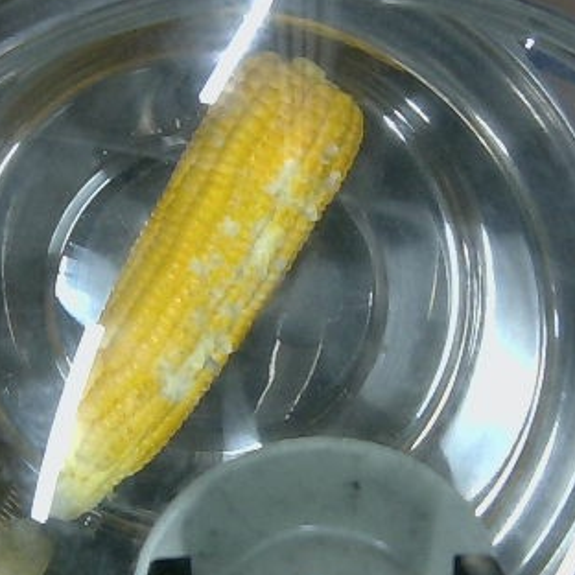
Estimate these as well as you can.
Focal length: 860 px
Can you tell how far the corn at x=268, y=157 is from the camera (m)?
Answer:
It's about 0.255 metres away.
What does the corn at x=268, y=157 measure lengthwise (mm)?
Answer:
153 millimetres or so.
